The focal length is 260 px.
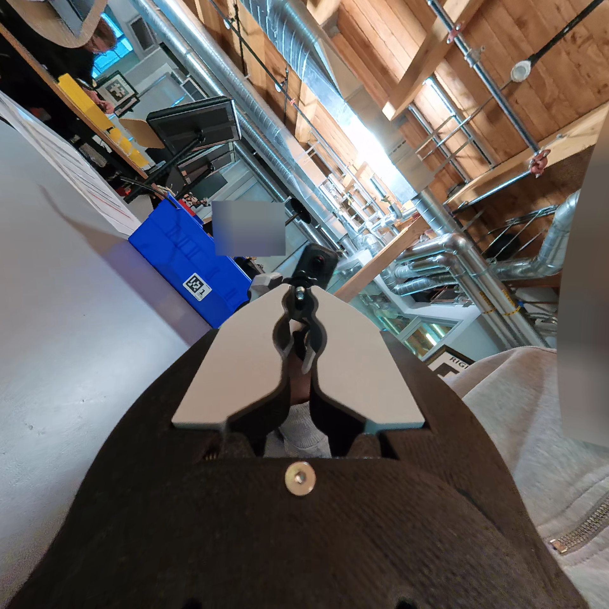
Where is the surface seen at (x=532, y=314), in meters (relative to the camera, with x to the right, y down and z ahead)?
(2.519, 0.114, 2.824)

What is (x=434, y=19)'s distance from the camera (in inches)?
86.35

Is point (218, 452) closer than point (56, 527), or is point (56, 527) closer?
point (218, 452)

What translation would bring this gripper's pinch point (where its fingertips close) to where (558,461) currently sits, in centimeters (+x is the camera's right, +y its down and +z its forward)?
(21.3, 14.0, 6.8)

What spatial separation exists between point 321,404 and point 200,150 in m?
1.471

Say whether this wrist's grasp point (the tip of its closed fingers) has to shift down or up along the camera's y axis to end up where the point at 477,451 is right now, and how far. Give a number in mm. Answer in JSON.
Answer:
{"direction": "down", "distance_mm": 43}

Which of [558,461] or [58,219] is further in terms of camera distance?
[58,219]

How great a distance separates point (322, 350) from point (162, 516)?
0.055 meters

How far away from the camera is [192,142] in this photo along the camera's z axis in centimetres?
103.1

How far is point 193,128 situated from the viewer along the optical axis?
1.013 m

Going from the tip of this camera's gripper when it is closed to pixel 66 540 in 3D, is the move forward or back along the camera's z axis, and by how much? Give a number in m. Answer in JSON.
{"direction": "back", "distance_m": 0.099}

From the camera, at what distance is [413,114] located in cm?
299.0

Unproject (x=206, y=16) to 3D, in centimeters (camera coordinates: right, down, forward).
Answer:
(-168.7, -494.2, 437.7)

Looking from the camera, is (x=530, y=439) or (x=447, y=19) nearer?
(x=530, y=439)

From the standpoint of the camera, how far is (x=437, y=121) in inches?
110.69

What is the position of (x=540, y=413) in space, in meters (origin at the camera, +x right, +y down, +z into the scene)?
(0.235, 0.109, 0.255)

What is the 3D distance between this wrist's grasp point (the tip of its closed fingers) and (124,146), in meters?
2.941

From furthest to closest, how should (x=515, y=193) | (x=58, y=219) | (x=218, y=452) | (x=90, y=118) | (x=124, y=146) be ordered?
(x=515, y=193), (x=124, y=146), (x=90, y=118), (x=58, y=219), (x=218, y=452)

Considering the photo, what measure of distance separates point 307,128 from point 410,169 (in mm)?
2735

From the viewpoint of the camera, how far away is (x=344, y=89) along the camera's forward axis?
2.437 meters

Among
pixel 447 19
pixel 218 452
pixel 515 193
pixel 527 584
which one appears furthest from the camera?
pixel 515 193

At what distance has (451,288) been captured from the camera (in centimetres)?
371.4

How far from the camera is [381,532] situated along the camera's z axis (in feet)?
0.142

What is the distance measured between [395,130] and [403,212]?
0.952 m

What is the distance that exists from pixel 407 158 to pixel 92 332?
3.031 metres

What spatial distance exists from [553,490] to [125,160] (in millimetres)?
2881

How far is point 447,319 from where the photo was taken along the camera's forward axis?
137.54 inches
